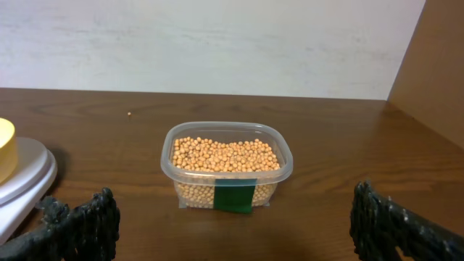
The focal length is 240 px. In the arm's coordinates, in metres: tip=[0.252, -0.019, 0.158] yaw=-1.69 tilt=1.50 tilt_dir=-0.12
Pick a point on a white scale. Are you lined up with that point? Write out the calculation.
White scale: at (23, 188)
Going straight down, the gripper lands: below the picture
Offset right in the picture ≈ -0.229 m
Offset up in the picture ≈ 0.131 m
Picture right, in the arm's axes = (cos(yaw), sin(yaw)) = (cos(-1.69), sin(-1.69)) = (-0.119, -0.993)
Picture up, in the arm's axes = (-sin(yaw), cos(yaw)) = (0.993, -0.119)
Move = offset right × picture right + offset up × picture up = -0.229 × (-0.119, -0.993) + 0.131 × (0.993, -0.119) = (0.157, 0.212) m
Target = tip + move = (0.252, -0.019) + (0.157, 0.212) = (0.409, 0.193) m
Length of the move = √(0.157² + 0.212²) = 0.264 m
Lined up (within 0.02 m)? 0.264 ≥ 0.02, so no
